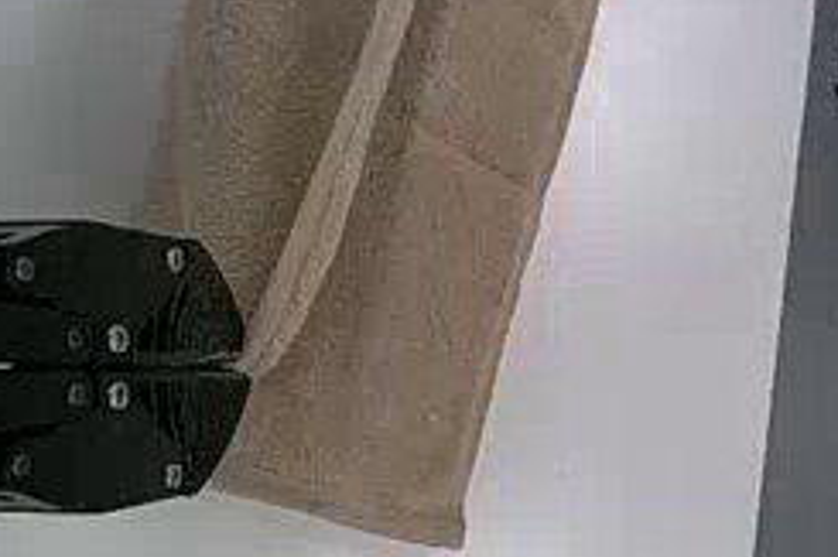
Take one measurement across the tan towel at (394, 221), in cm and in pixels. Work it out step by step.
Real size ≈ 17.5 cm
Opposite edges: (158, 165), (524, 252)
Apparent size = √((524 - 158)² + (252 - 165)²) = 376 px
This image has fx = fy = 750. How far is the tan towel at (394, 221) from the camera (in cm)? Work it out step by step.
Distance from the camera = focal length · real size / apparent size = 750 · 17.5 / 376 = 34.9 cm
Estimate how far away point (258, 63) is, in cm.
29.0
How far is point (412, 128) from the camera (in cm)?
34.8
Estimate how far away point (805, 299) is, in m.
1.840
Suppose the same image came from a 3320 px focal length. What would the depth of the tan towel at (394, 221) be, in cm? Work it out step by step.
Distance from the camera = focal length · real size / apparent size = 3320 · 17.5 / 376 = 154.5 cm
